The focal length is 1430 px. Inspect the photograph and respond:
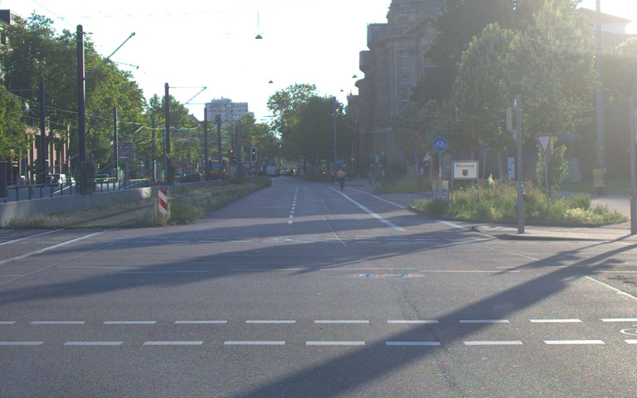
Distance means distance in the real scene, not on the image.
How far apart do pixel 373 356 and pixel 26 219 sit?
29.3 meters

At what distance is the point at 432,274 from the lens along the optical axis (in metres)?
20.9

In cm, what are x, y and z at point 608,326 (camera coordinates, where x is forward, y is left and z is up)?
(1401, -284, -124)

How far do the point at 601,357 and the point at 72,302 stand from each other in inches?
274

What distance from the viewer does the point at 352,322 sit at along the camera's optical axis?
14.5 metres

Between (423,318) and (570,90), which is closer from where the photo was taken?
(423,318)

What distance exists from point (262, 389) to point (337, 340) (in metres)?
2.89

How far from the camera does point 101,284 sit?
1937 cm

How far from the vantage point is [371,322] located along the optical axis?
47.5 feet

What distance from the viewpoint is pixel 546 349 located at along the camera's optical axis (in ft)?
40.2

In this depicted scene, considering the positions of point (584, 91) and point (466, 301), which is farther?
point (584, 91)

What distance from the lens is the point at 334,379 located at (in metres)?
10.6

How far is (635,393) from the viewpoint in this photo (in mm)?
9899

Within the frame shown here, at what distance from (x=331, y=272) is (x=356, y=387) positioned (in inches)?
446

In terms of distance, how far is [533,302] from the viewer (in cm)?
1662

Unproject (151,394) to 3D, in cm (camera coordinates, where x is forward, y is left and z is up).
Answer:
(983, 114, -133)

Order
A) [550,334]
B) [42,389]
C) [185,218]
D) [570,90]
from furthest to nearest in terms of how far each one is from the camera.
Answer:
[570,90] → [185,218] → [550,334] → [42,389]

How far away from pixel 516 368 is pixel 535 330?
2.82 m

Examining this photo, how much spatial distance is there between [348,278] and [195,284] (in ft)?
7.36

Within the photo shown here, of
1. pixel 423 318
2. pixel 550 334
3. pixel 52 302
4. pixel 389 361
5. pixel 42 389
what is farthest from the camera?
pixel 52 302

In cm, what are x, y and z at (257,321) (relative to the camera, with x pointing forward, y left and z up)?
(1467, 63, -124)

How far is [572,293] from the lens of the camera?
1760 cm
